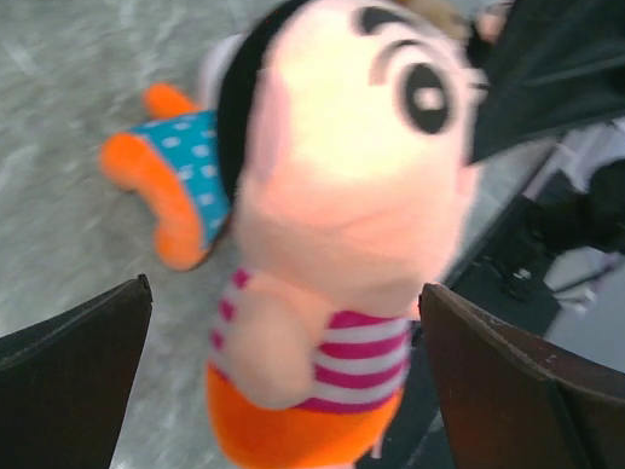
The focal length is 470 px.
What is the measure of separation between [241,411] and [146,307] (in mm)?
47

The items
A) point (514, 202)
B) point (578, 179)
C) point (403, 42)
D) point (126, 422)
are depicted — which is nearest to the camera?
point (403, 42)

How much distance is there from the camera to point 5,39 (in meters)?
0.343

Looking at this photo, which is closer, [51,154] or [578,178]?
[51,154]

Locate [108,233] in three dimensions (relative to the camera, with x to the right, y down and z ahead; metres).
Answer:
(-0.151, 0.000, 0.345)

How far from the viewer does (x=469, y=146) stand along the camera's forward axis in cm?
17.0

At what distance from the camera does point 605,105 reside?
0.180 m

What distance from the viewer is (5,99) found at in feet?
1.093

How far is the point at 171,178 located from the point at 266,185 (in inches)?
7.37

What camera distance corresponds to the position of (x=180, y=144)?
0.306 metres

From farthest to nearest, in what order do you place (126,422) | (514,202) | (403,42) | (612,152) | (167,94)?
(612,152), (514,202), (167,94), (126,422), (403,42)

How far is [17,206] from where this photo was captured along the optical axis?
1.052 feet

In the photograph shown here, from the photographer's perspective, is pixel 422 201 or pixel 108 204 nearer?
pixel 422 201

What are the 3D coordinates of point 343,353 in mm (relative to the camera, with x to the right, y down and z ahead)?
(10, 38, 153)

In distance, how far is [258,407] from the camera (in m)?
0.154

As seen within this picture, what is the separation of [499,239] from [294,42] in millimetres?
475

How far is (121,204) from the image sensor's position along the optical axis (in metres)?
0.355

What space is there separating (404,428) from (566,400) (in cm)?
38.7

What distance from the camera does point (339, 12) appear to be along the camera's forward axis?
124 mm

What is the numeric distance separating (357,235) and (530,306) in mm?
473

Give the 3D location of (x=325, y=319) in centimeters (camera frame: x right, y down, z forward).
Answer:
(0.4, 2.7, 14.8)

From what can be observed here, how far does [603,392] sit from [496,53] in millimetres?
134

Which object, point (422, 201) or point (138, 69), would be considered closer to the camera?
point (422, 201)
